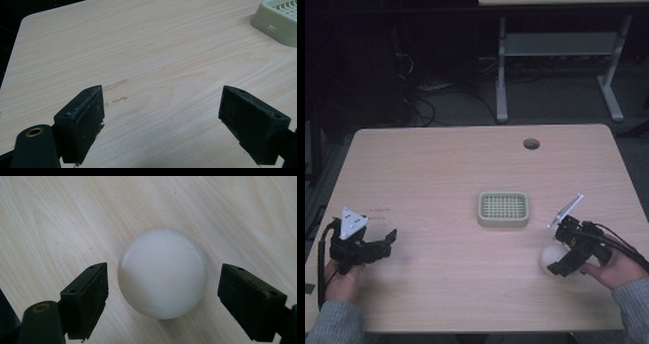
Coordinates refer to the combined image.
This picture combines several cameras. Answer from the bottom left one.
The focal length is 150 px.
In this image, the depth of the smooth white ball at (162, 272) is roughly 10.4 cm.
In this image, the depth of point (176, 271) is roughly 10.4 cm.
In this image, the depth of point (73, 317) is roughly 6.5 cm.
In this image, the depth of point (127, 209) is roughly 14.2 cm.
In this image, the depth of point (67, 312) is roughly 6.4 cm.
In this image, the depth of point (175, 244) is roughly 10.5 cm.
